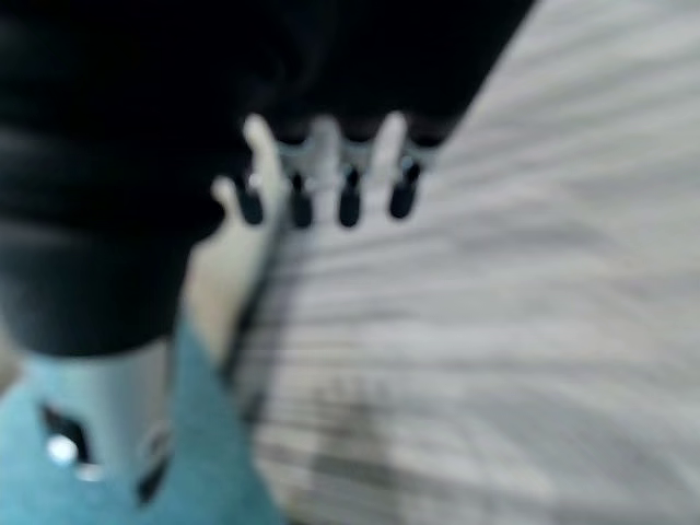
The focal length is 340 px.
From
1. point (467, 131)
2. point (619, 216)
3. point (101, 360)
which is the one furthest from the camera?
point (467, 131)

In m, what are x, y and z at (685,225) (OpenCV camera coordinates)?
(0.304, -0.046, 0.295)

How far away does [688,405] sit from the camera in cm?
23.3

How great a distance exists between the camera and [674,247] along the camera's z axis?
0.291 metres

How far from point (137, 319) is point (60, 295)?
1.3cm

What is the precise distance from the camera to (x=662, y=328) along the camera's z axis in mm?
265

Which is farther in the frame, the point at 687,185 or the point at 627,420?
the point at 687,185

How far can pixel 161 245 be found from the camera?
64mm

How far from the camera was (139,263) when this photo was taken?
0.210ft

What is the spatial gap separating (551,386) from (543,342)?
0.129 ft

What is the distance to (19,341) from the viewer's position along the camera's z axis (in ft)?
0.217

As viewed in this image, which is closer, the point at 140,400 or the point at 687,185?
the point at 140,400

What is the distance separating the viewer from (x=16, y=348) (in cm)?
6.8

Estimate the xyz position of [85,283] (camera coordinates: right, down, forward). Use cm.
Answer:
(-4.4, 0.1, 6.2)

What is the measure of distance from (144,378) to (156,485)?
0.165ft

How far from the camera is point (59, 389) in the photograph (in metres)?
0.072

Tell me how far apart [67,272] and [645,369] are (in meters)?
0.349
